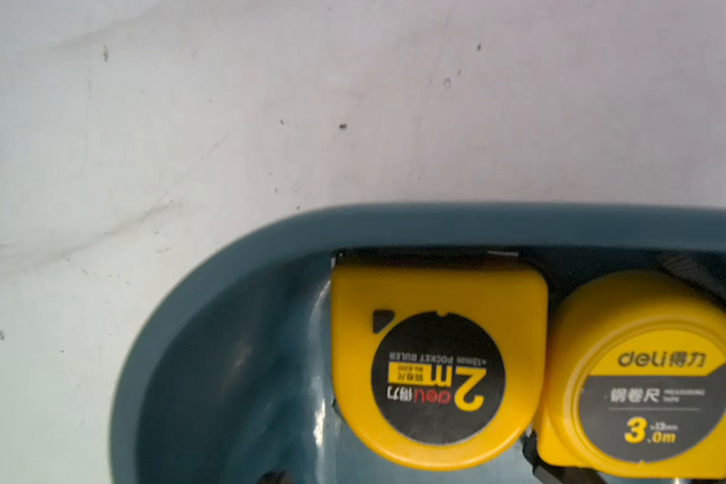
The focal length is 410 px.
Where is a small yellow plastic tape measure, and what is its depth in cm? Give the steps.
Position in the image: (652, 356)
Endpoints: (632, 477), (665, 275)
Apparent size = sqrt((665 - 632)**2 + (477 - 275)**2) = 205 px
True size ~ 5.4 cm
Depth = focal length * true size / apparent size = 410 * 5.4 / 205 = 10.8 cm
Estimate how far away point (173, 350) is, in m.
0.069
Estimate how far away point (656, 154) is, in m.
0.115
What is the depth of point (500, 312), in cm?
10.2
